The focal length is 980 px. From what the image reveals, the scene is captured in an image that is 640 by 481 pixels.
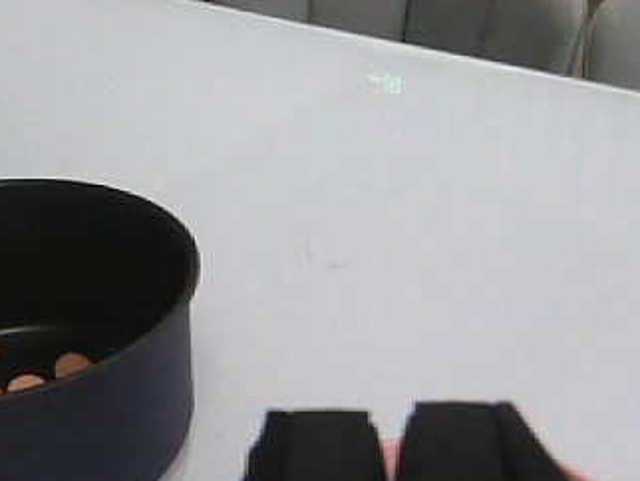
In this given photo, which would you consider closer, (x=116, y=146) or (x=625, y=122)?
(x=116, y=146)

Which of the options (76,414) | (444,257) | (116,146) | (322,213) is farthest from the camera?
(116,146)

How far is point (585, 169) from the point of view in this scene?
2.319 feet

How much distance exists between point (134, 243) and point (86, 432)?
0.126 meters

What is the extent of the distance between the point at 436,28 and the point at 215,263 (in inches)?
28.28

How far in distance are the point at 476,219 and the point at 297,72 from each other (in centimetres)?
29.1

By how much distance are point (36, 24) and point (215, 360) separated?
0.571m

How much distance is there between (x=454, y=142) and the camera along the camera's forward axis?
0.743 m

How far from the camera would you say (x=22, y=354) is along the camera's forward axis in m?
0.497

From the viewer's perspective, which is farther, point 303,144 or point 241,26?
point 241,26

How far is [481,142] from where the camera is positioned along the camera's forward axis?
0.744 m

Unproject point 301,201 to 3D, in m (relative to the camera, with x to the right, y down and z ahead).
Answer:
(-0.013, -0.026, 0.656)

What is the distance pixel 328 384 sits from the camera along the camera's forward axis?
1.597ft

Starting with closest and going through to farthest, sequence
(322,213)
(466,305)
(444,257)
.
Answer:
(466,305), (444,257), (322,213)

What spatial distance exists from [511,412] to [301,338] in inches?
16.22

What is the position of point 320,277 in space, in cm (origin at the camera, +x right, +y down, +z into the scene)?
(0.1, 2.1, 57.3)

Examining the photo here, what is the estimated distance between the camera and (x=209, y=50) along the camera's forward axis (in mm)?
905

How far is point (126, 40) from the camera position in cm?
92.7

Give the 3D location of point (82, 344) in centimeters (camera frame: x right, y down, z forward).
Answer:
(-12.0, 5.3, 50.5)

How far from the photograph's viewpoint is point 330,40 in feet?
3.086

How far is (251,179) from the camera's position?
2.233ft

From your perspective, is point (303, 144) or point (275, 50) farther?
point (275, 50)

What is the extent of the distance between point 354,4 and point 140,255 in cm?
84.0
